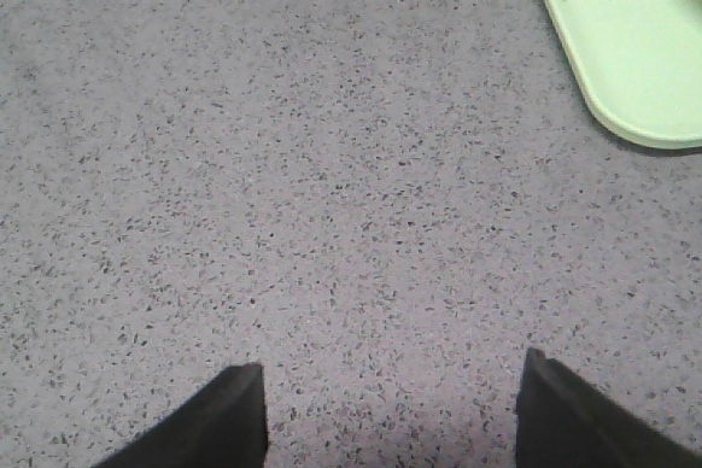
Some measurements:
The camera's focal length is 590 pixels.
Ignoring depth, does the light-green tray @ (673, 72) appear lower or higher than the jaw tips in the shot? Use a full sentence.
In the shot, the light-green tray @ (673, 72) appears higher than the jaw tips.

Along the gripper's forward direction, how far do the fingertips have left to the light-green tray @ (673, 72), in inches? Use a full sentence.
Moving straight along its axis, the tool tip reaches the level of the light-green tray after 8.5 inches.

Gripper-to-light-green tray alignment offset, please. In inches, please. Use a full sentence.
The alignment correction needed for the light-green tray in the gripper frame is 5.8 inches to the right and 2.2 inches up.

